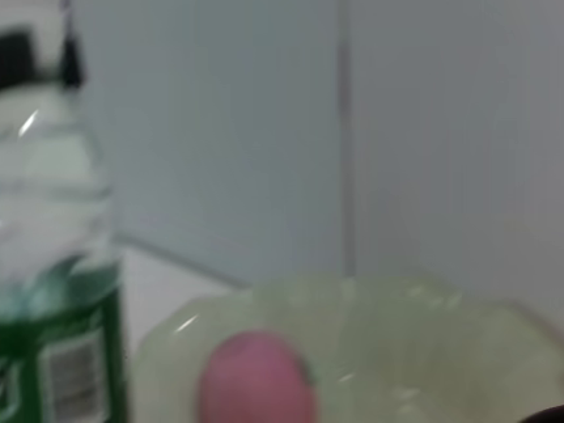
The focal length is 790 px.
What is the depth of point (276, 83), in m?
0.577
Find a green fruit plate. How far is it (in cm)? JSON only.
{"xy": [405, 320], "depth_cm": 46.7}
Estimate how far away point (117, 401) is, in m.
0.299
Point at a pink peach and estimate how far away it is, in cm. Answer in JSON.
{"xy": [259, 376], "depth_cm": 39.2}
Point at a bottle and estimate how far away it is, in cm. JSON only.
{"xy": [32, 292], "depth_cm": 28.2}
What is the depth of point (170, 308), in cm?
61.8
